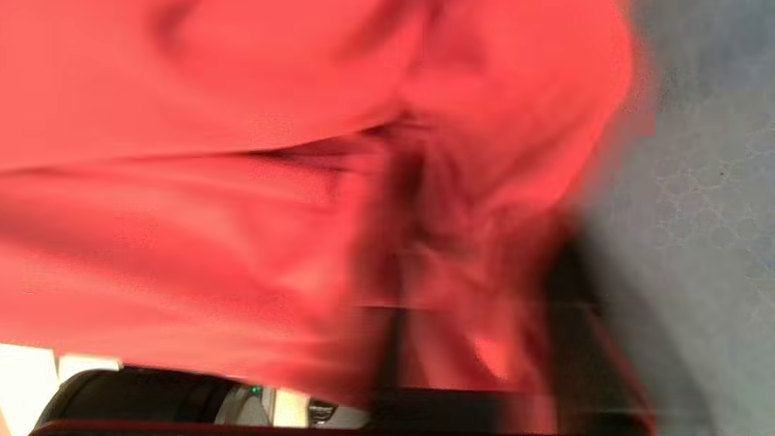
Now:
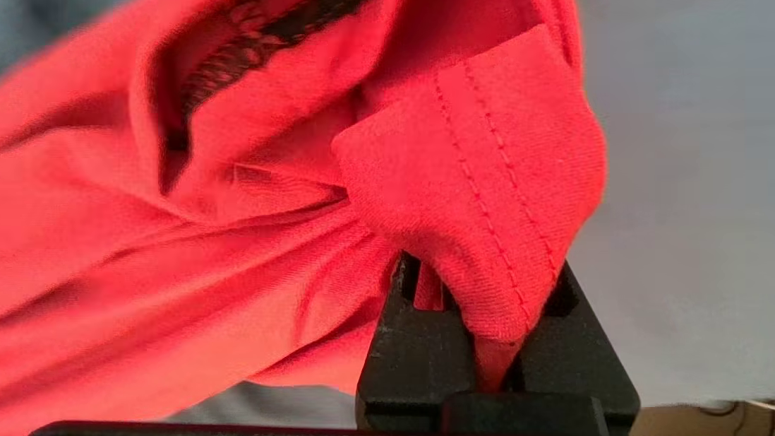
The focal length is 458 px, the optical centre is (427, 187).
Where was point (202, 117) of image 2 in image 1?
out of view
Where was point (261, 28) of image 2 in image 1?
out of view
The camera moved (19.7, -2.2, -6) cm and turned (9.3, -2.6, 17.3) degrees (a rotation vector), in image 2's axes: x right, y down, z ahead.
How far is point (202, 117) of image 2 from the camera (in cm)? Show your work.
In image 1: out of view, so can't triangulate
Depth by eye ≈ 13.7 cm
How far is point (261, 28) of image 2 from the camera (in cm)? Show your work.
In image 1: out of view, so can't triangulate
Depth by eye ≈ 13.1 cm
